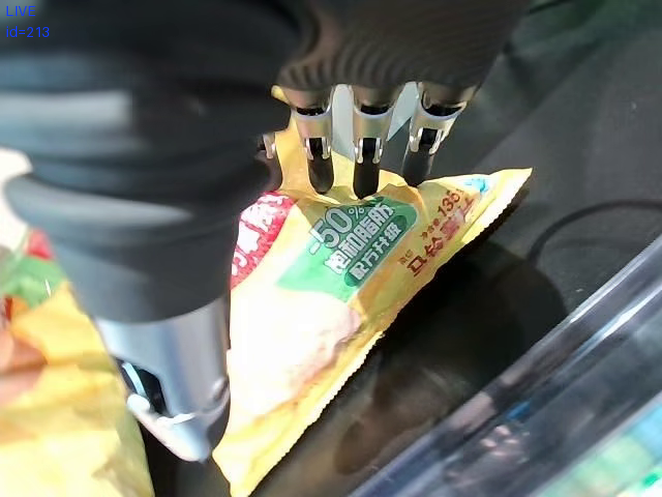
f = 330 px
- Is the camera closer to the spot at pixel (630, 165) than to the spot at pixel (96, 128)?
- Nope
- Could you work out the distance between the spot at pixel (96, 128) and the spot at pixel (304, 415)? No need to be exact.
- 15 cm
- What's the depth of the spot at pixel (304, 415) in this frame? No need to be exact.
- 16 cm
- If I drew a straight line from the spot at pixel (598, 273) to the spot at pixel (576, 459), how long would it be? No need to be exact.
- 8 cm
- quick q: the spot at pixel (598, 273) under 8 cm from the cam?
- Nope
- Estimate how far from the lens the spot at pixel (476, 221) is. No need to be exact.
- 16 cm
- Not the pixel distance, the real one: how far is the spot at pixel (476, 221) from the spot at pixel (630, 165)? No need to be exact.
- 8 cm
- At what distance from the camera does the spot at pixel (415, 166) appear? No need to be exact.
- 15 cm
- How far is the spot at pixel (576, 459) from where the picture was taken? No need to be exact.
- 11 cm
